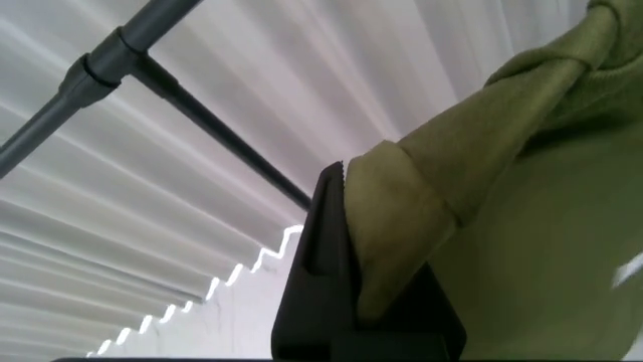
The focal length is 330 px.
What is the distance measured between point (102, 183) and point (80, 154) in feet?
0.46

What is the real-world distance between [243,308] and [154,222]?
1.889 feet

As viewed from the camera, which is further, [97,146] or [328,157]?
[328,157]

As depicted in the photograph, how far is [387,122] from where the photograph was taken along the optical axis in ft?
3.95

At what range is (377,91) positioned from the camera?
43.15 inches

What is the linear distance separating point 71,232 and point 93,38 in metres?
0.84

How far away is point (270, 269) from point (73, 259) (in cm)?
82.9

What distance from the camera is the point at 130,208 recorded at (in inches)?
47.89

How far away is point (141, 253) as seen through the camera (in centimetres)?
142.0

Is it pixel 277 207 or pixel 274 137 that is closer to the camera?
pixel 274 137

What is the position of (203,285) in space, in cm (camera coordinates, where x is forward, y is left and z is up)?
(167.8, 59.8, -53.6)

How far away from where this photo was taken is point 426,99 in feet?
3.82

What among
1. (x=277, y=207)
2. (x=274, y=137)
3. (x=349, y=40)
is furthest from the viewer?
(x=277, y=207)

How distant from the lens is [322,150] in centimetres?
124.6

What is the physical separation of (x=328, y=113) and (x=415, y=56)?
0.33 meters

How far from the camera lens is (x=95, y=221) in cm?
123.1

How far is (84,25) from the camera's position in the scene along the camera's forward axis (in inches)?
28.99

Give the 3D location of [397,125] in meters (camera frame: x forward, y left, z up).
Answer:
(1.217, -0.290, 0.208)

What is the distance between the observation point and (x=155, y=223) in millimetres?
1305

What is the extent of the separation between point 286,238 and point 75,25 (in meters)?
1.13

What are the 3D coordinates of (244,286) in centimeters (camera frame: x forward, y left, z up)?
(159.8, 36.6, -51.4)

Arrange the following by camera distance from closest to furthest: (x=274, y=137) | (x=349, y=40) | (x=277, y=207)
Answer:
(x=349, y=40)
(x=274, y=137)
(x=277, y=207)

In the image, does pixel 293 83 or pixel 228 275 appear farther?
pixel 228 275
